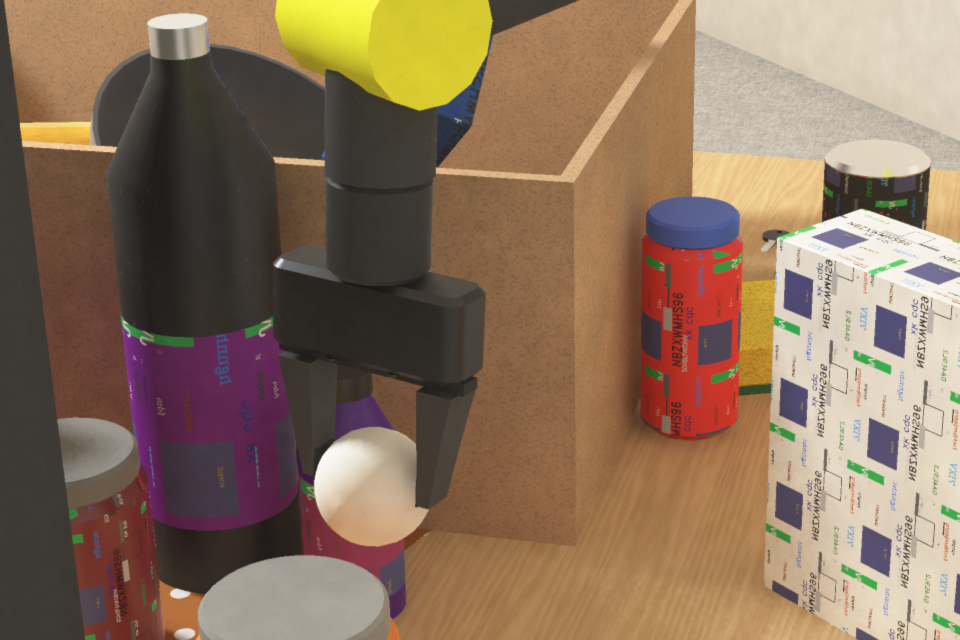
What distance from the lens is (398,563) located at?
1.03 meters

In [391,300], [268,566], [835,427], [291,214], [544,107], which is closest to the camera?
[268,566]

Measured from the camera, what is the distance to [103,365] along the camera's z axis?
1140mm

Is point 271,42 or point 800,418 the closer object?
point 800,418

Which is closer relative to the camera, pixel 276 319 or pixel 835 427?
pixel 276 319

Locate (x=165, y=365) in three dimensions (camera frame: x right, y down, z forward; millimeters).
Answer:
(-165, 24, 1014)

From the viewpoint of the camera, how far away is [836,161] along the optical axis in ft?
4.49

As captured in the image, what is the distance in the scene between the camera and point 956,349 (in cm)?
90.0

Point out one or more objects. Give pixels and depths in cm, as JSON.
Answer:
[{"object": "jar", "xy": [691, 317], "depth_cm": 118.0}, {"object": "key", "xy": [771, 239], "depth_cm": 152.4}]

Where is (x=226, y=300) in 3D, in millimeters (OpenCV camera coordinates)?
(-131, -10, 1001)

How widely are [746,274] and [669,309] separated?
29.9 cm

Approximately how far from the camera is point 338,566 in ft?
2.65

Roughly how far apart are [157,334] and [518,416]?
20.8 cm

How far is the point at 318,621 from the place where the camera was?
76.9 centimetres

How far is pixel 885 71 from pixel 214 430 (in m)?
3.78

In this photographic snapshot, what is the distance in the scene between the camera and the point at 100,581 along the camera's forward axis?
95.4 cm

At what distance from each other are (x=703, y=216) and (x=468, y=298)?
35.0 cm

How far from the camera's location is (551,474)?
109.0 cm
